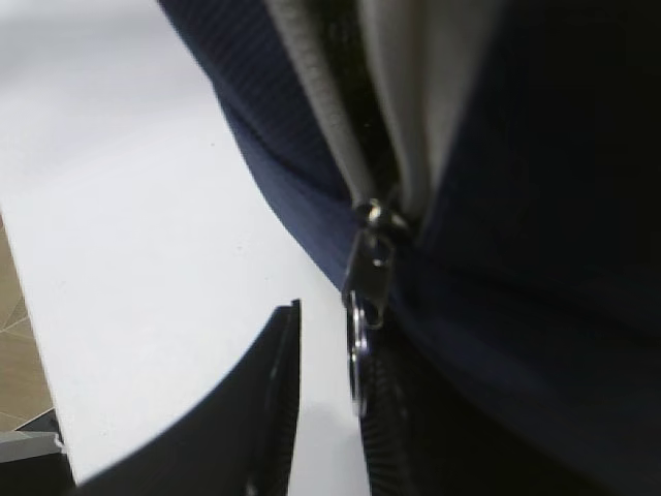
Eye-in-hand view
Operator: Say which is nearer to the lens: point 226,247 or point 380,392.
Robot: Point 380,392.
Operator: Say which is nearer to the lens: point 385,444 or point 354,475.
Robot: Point 385,444.
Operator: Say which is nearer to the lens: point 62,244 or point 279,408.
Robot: Point 279,408.
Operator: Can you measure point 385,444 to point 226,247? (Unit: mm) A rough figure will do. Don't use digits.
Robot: One hundred twenty-seven millimetres.
